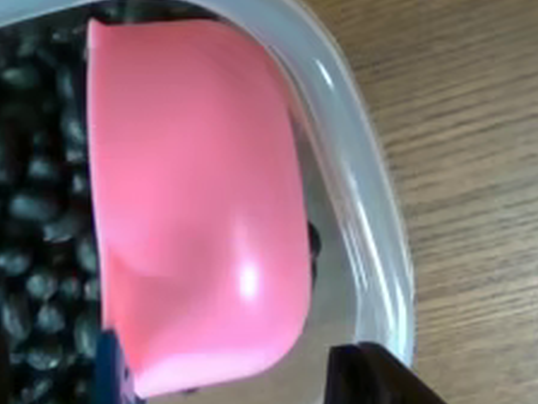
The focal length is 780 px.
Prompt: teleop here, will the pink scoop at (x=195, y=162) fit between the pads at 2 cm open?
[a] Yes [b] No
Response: b

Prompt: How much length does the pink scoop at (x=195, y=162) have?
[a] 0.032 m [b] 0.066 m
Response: b

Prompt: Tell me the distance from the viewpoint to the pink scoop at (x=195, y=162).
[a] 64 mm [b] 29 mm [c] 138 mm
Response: c

